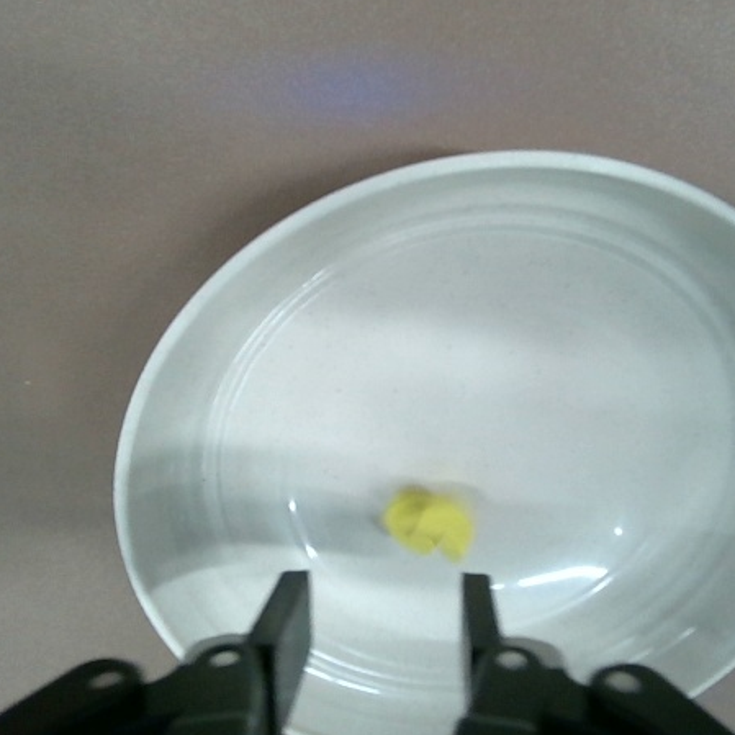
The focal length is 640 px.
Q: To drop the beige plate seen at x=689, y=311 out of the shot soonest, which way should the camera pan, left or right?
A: left
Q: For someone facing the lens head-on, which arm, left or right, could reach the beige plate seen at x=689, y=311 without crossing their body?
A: left
